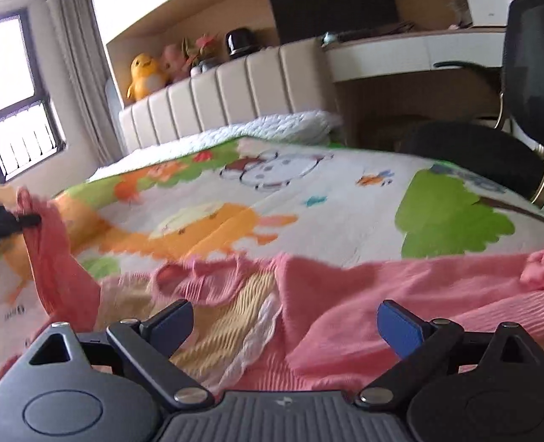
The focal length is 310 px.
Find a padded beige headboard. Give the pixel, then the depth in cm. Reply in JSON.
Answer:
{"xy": [238, 94], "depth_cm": 152.2}

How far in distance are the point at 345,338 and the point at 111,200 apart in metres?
0.644

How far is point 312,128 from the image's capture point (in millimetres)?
1116

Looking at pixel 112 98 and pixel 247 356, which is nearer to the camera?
pixel 247 356

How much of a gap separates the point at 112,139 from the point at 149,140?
3.630ft

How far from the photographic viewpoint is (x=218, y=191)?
2.164 ft

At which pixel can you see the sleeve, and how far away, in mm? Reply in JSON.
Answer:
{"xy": [55, 272], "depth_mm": 313}

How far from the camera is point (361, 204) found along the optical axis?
16.21 inches

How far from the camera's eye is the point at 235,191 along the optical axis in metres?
0.642

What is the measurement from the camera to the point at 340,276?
24.7cm

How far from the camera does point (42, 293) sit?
30.0 cm

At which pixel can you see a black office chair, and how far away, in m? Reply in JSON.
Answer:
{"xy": [533, 112], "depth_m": 0.639}

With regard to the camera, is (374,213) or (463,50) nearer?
(374,213)

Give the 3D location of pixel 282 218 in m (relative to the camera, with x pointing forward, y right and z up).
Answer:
(0.444, 0.015, 0.004)

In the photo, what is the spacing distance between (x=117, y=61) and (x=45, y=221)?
226.8 centimetres

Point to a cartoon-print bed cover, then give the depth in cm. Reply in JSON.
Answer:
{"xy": [365, 213], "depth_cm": 38.4}

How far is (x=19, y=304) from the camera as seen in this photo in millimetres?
394

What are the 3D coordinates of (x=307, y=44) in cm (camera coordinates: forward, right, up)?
(125.6, 15.1, 79.2)

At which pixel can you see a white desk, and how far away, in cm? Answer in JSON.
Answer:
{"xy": [427, 52], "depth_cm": 108.2}

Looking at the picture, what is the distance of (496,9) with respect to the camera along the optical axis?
0.894 metres

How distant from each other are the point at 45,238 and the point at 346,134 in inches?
54.85

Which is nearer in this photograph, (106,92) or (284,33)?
(284,33)
